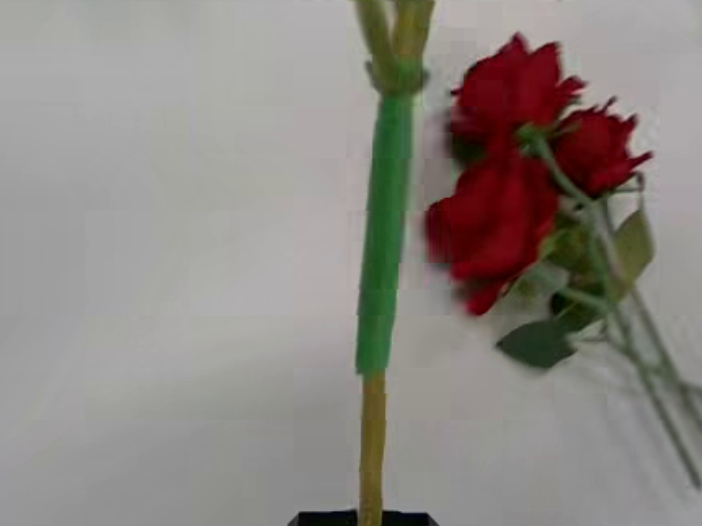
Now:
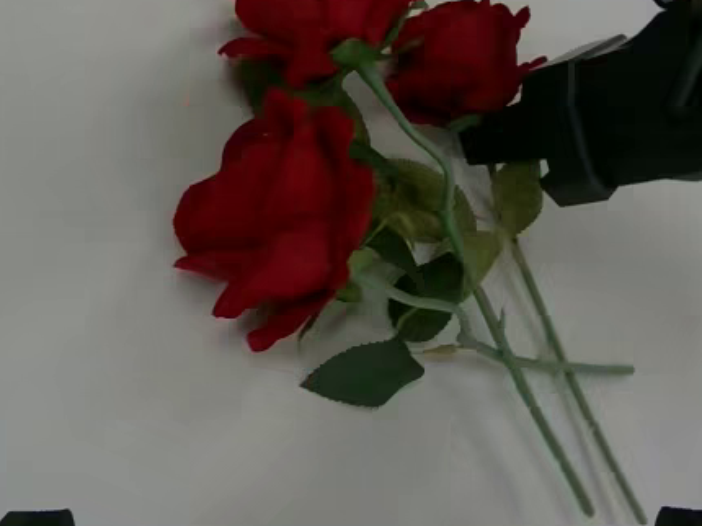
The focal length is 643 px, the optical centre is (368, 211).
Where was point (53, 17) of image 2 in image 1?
[354, 105]
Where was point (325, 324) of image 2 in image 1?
[511, 311]
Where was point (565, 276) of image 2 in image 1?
[678, 313]
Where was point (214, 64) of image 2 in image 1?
[439, 139]
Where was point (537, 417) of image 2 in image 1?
[661, 408]
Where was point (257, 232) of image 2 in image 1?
[492, 226]
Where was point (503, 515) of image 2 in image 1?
[637, 474]
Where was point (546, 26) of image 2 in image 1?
[654, 130]
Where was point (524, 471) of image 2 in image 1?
[652, 447]
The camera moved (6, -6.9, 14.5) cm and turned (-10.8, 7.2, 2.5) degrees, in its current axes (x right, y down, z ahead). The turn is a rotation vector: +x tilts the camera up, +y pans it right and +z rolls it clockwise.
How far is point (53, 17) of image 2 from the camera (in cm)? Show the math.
Same point in image 1: (354, 105)
Lens distortion: small
With the camera's turn undone = (354, 105) rotated by (10.8, -7.2, -2.5) degrees = (262, -25)
Disparity in x = 262 - 53 = 209 px
Pixels from centre = 262 - 368 = -106 px
Depth = (focal length * move right - pixels from centre * move ahead) / disparity = (643 * 6 - (-106) * 14.5) / 209 = (3858 - (-1537)) / 209 = 5395 / 209 = 25.8 cm
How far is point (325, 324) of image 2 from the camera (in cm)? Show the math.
Same point in image 1: (511, 311)
Lens distortion: small
With the camera's turn undone = (511, 311) rotated by (10.8, -7.2, -2.5) degrees = (428, 184)
Disparity in y = 184 - 324 = -140 px
Pixels from centre = 184 - 211 = -27 px
Depth = (focal length * move down - pixels from centre * move ahead) / disparity = (643 * (-6.9) - (-27) * 14.5) / (-140) = (-4436.7 - (-391.5)) / (-140) = -4045.2 / (-140) = 28.9 cm
